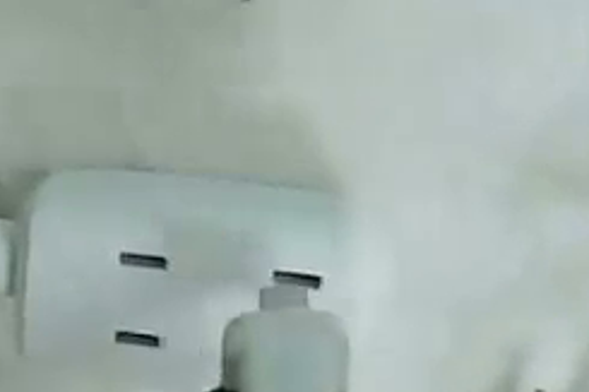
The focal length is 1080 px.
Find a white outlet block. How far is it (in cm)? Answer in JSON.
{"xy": [128, 268], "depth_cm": 17.1}
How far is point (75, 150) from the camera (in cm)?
16.9
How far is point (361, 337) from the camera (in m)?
0.179
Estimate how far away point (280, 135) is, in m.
0.167
